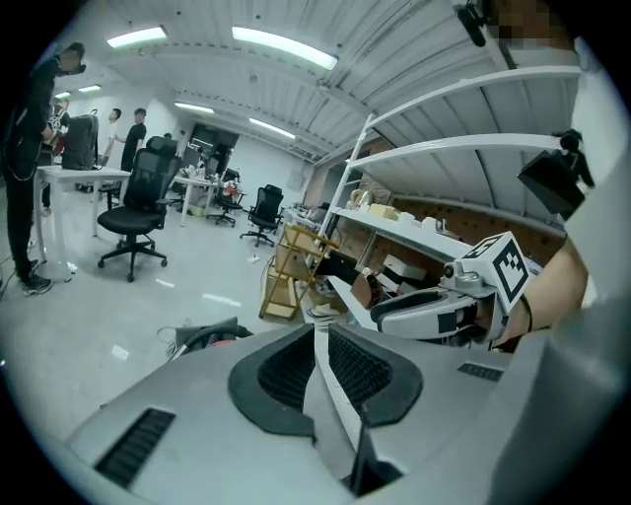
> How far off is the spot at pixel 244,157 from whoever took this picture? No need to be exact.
4.2 m
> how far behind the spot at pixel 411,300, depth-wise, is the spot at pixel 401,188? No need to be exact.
1.0 m
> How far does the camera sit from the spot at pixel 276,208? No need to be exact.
3.0 m
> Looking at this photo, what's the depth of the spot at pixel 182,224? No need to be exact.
1.9 m
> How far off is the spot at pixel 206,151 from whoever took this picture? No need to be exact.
3.8 m
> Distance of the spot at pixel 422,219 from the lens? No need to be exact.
1.1 m
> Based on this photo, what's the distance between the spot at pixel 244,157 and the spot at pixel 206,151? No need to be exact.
1.4 m
